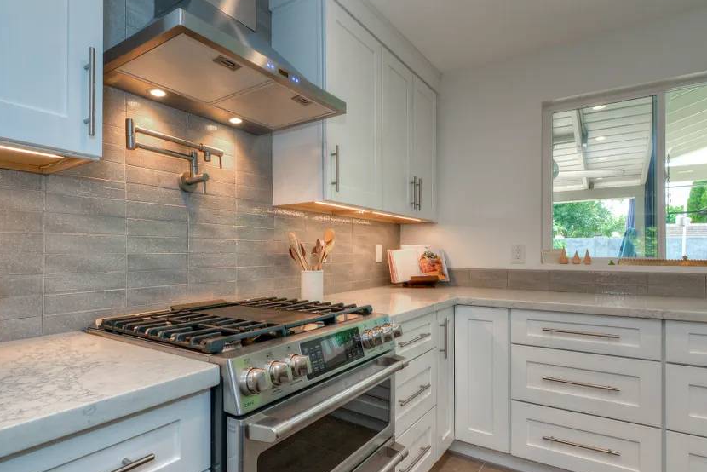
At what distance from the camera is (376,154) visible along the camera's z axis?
221cm

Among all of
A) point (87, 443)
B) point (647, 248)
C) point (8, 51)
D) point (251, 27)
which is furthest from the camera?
point (647, 248)

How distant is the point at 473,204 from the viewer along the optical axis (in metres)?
2.90

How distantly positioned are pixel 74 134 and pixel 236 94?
1.96 ft

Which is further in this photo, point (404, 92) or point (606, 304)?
point (404, 92)

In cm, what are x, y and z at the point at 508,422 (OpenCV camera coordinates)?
(78, 95, 209)

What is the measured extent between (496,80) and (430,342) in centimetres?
187

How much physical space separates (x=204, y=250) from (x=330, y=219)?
872 millimetres

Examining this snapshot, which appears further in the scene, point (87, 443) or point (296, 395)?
point (296, 395)

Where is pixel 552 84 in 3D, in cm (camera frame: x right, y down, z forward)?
(122, -93, 270)

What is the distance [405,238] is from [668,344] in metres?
1.68

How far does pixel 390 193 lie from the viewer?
7.68ft

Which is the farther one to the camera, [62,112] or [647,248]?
[647,248]

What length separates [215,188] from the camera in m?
1.69

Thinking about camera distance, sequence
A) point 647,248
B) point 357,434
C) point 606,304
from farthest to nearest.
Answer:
1. point 647,248
2. point 606,304
3. point 357,434

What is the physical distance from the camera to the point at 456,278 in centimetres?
289

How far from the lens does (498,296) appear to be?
229cm

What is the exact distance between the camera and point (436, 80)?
2964 millimetres

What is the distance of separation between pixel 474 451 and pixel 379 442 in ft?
3.67

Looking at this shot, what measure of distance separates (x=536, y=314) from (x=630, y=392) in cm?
48

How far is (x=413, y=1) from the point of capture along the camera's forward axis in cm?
215

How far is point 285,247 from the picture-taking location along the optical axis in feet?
6.69

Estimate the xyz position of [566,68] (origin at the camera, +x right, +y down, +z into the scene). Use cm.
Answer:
(129, -101, 267)
